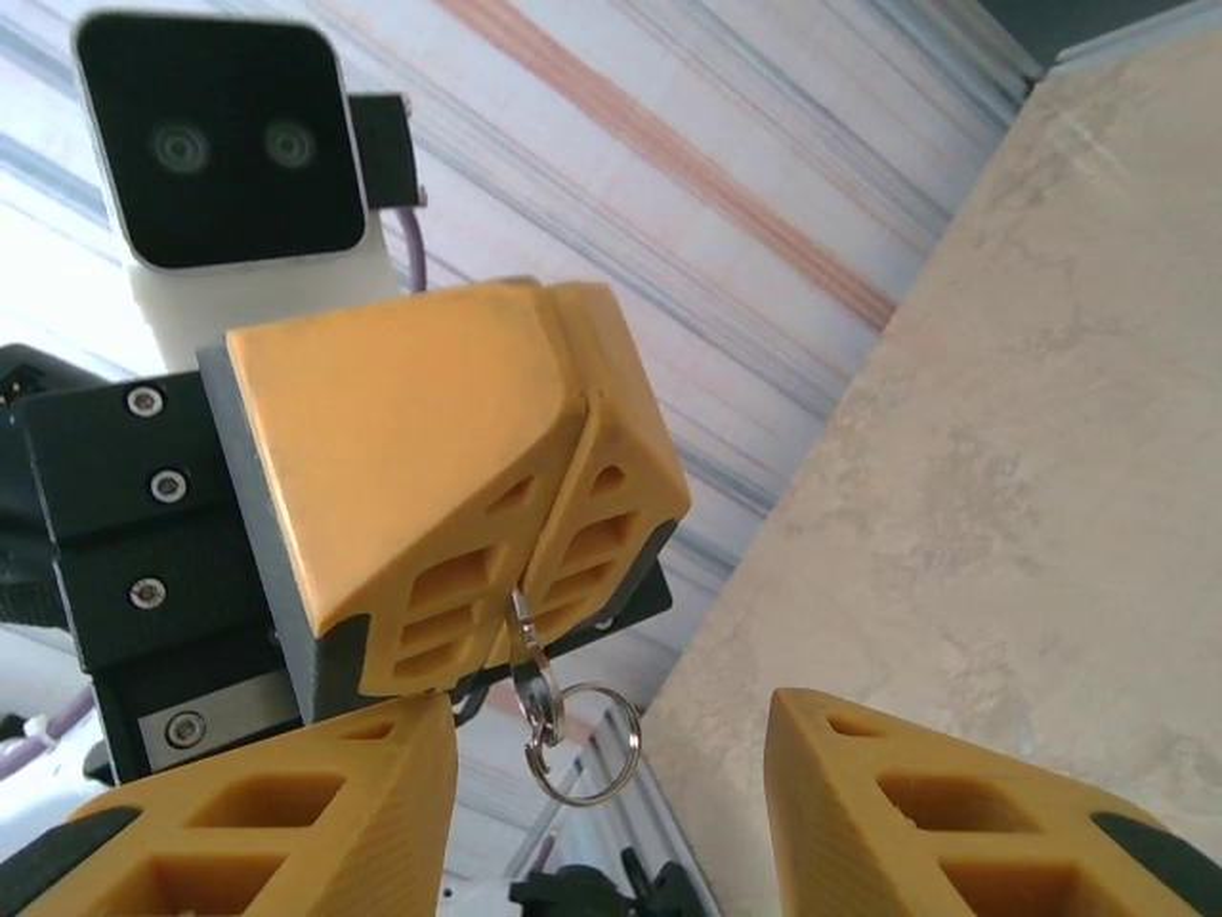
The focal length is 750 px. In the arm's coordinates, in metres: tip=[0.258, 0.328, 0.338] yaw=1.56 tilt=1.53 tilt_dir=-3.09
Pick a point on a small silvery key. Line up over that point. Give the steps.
Small silvery key: pixel (522, 637)
Spot straight below the gripper: (612, 725)
Offset right in the picture ~ 0.001 m
Offset up in the picture ~ 0.005 m
Picture right, in the arm's axes = (cos(yaw), sin(yaw)) = (cos(1.56), sin(1.56)) = (0.011, 1.000)
Picture up, in the arm's axes = (-sin(yaw), cos(yaw)) = (-1.000, 0.011)
Move = offset right * picture right + offset up * picture up = 0.001 * (0.011, 1.000) + 0.005 * (-1.000, 0.011) = (-0.005, 0.001) m
Target = tip + move = (0.258, 0.328) + (-0.005, 0.001) = (0.253, 0.329) m
Length of the move = sqrt((-0.005)**2 + 0.001**2) = 0.005 m
Lined up to begin with (within 0.02 m)? 0.005 < 0.02, so yes
